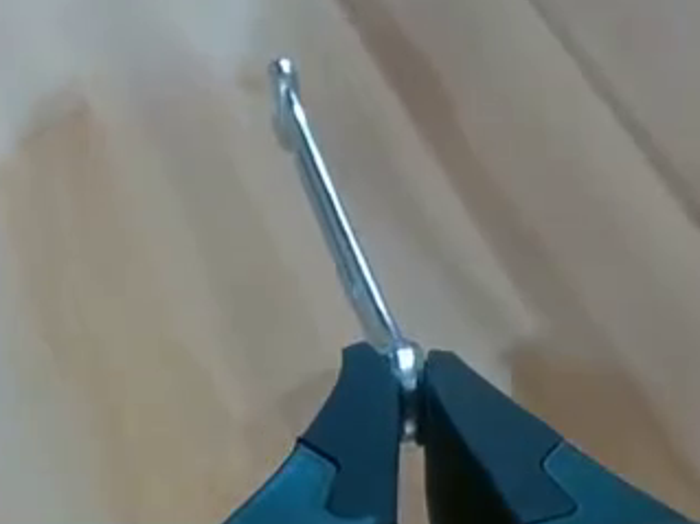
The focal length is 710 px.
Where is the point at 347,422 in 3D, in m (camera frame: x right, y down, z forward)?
(0.000, 0.018, 0.082)

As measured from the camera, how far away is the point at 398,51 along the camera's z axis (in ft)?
0.675

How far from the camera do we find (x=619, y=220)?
176 mm

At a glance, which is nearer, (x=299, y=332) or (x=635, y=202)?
(x=635, y=202)

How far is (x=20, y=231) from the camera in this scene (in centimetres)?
24.6

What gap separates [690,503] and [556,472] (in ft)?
0.374

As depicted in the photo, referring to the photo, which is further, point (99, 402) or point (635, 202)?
point (99, 402)

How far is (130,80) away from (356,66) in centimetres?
8.0

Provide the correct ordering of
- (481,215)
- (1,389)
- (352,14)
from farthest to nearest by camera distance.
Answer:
(1,389) → (352,14) → (481,215)

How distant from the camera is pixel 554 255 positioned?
0.593ft

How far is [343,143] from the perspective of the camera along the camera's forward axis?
20.7 cm

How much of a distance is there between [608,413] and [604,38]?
9.6cm

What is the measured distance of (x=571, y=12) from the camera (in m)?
0.189

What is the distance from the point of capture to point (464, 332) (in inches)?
7.32

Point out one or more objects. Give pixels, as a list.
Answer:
- slim silver wrench (334, 207)

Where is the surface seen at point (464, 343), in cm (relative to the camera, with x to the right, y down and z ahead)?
(3.0, 2.1, 18.6)

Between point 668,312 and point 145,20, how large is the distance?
18.6 cm

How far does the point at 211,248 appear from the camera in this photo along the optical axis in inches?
8.56
